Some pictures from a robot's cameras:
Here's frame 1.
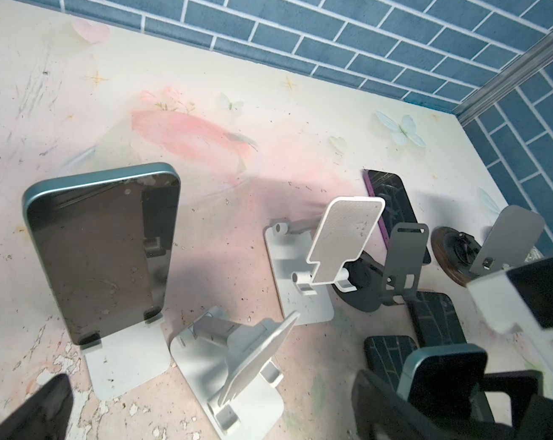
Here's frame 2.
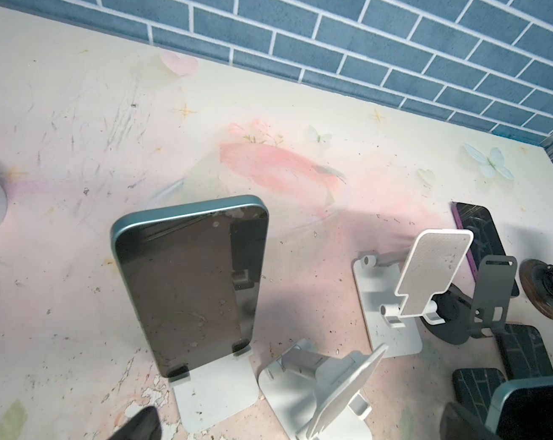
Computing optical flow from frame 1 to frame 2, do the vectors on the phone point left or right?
Right
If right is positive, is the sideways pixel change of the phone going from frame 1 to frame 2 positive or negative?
Positive
